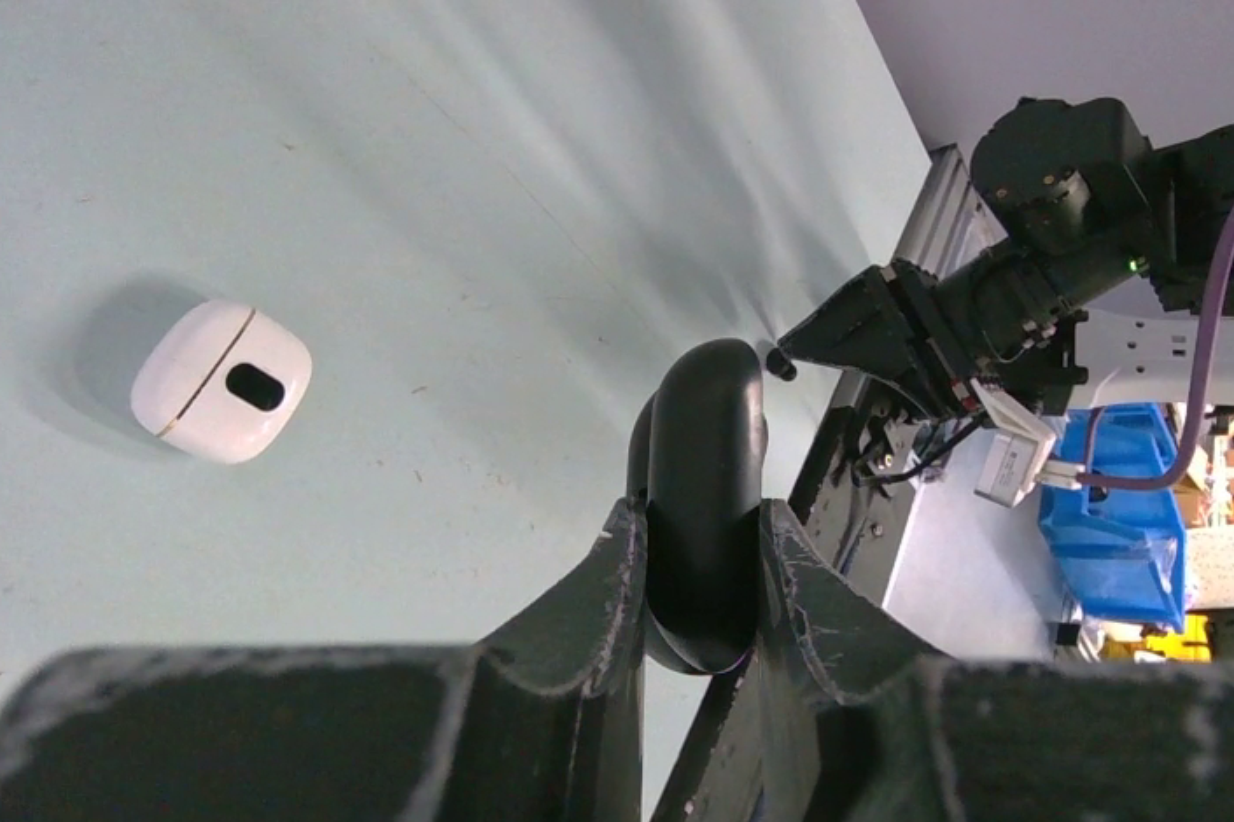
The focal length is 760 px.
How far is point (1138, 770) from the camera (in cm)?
3.1
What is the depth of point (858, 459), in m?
0.59
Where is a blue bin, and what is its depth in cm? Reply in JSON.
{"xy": [1115, 537], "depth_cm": 83.4}
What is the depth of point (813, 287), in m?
0.57
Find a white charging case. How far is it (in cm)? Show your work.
Position in the image: (228, 366)
Endpoints: (178, 448), (266, 317)
Apparent span = √((266 - 178)² + (448 - 317)²) = 158 px
Real span ≈ 5.2 cm
Distance = focal length · real span / apparent span = 760 · 5.2 / 158 = 25.0 cm
